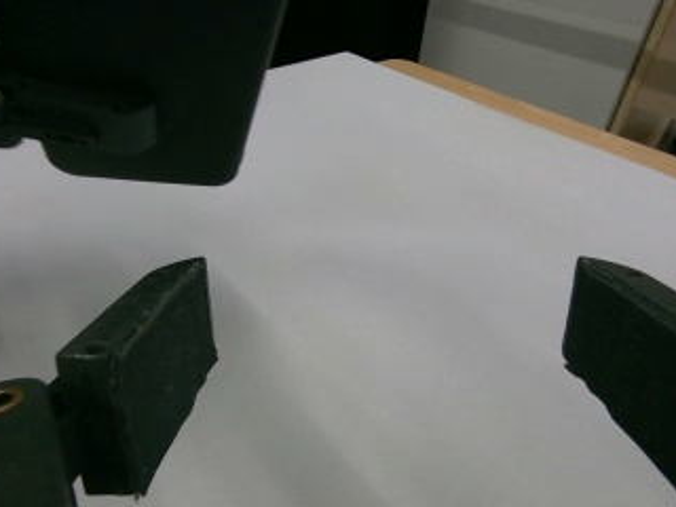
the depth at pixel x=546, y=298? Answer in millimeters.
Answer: 246
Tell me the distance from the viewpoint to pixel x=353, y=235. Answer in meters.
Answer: 0.285
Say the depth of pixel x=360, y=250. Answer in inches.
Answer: 10.8
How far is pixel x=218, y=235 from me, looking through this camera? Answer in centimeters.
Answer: 28.2
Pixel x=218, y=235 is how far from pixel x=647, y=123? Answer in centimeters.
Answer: 165.7
